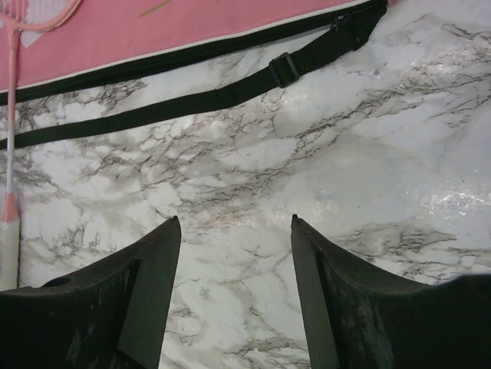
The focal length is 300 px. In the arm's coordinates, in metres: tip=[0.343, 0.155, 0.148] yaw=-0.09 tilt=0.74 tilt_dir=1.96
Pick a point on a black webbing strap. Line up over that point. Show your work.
Black webbing strap: at (192, 104)
Where the gripper would land: (298, 175)
Error right in the image ≈ -0.103 m
Error up in the image ≈ 0.064 m
Image right, in the arm's axes = (cos(yaw), sin(yaw)) = (cos(-0.09), sin(-0.09)) = (0.996, -0.090)
Image up, in the arm's axes = (-sin(yaw), cos(yaw)) = (0.090, 0.996)
Move = error right · image right + error up · image up = -0.103 · (0.996, -0.090) + 0.064 · (0.090, 0.996) = (-0.097, 0.073) m
Target = tip + move = (0.343, 0.155) + (-0.097, 0.073) = (0.246, 0.228) m
Distance to move = √((-0.097)² + 0.073²) = 0.121 m
Lined up before the move (within 0.02 m)? 0.121 ≥ 0.02, so no
